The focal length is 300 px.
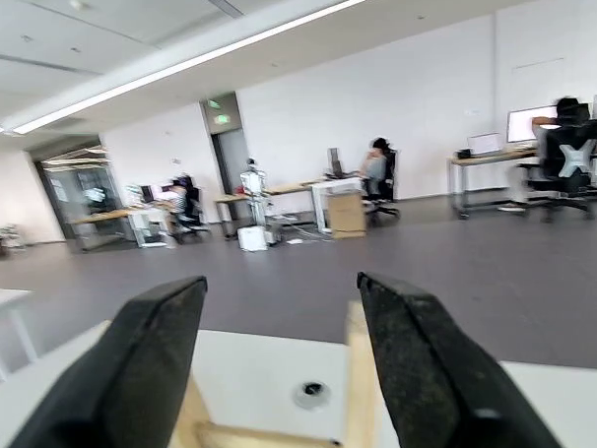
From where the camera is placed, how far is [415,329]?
0.065 m

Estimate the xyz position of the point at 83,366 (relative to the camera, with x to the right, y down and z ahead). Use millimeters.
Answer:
(-43, 28, 56)

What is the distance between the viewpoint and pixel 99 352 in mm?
58

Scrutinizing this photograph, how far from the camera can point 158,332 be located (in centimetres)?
6.7

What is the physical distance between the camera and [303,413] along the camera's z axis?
363 mm

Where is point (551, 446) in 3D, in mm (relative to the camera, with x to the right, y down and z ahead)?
(40, 35, 44)

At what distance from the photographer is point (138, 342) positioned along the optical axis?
2.37 inches

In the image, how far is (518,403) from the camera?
0.049 m

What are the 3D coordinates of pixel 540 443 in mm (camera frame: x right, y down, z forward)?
(38, 34, 44)

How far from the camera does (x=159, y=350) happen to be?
6.7 cm

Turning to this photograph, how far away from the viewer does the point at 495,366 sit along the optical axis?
0.057 meters

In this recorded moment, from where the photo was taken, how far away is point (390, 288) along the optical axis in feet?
0.258
